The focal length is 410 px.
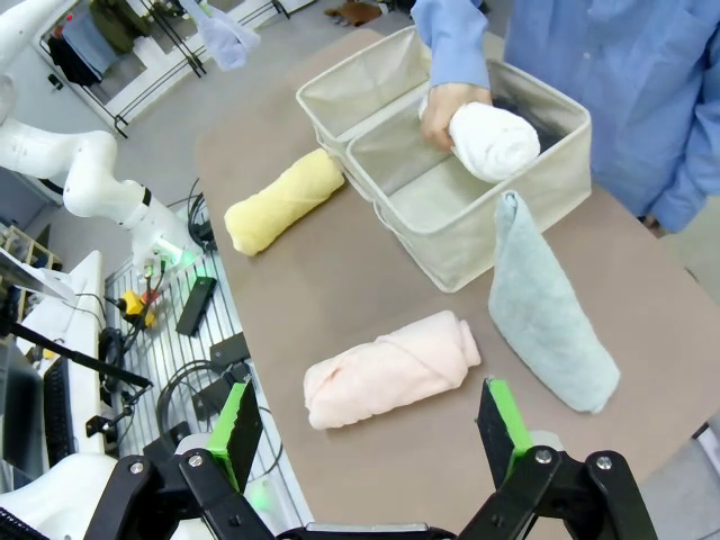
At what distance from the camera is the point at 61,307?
1040 millimetres

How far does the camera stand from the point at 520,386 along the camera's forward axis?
456mm

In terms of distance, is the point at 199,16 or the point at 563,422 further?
the point at 199,16

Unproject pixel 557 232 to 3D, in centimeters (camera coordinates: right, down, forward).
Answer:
(27.6, -6.6, 52.6)

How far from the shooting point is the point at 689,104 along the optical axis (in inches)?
14.72

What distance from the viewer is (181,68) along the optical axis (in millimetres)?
3705

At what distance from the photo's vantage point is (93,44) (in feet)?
8.950

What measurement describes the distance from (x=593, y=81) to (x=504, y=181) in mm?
226

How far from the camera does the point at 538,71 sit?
54.0 cm

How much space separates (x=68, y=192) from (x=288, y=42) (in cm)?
317.3

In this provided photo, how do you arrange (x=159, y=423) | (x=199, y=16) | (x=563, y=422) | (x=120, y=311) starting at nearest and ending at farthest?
(x=563, y=422)
(x=199, y=16)
(x=159, y=423)
(x=120, y=311)

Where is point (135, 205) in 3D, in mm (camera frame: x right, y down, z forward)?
(-544, -179, 873)

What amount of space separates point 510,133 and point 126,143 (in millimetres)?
4262

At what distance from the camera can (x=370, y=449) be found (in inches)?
19.25

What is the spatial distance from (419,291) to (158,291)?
2.425 ft

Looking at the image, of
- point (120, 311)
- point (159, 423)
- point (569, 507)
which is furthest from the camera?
point (120, 311)

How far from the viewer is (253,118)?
3.172 ft

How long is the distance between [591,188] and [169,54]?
4.403 metres

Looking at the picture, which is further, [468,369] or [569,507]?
[468,369]

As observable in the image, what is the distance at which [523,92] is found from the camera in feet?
1.753

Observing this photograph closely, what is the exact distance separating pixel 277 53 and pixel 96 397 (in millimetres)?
3259

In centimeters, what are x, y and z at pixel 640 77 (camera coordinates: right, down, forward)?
(34.3, -24.8, 37.1)

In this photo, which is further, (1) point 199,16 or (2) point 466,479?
(1) point 199,16
